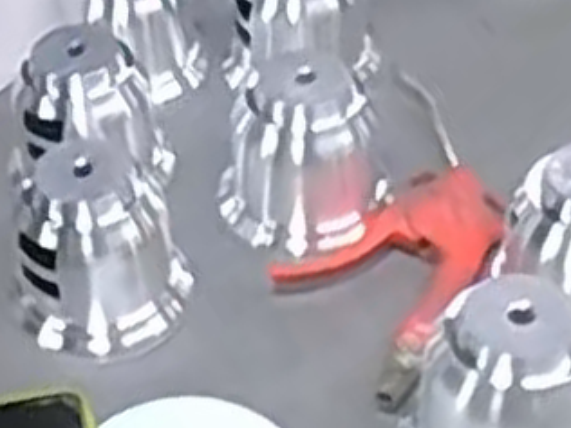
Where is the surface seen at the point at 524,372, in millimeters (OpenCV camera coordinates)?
(96, 64, 583)

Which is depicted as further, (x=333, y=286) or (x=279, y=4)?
(x=279, y=4)

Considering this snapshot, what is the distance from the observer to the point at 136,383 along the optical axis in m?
0.688

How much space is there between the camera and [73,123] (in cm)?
70.7

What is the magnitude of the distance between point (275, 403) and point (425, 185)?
0.474 feet

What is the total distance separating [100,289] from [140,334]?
32 mm

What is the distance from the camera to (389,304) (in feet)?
2.313

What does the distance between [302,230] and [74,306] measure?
0.447 ft

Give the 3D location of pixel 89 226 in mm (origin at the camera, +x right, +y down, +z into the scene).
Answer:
(-92, 6, 648)

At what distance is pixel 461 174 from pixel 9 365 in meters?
0.254

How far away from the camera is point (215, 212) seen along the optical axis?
75.2 cm

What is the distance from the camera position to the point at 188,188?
76.4 centimetres

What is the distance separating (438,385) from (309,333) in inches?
4.45

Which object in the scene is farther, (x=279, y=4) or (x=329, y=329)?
(x=279, y=4)

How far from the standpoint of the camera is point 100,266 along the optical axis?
0.658 m

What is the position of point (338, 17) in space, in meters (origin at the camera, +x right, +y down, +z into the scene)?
(0.031, -0.114, 0.804)

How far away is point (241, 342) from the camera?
70.2 cm

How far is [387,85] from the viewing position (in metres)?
0.848

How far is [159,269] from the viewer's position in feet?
2.179

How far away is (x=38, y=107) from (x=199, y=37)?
155 millimetres
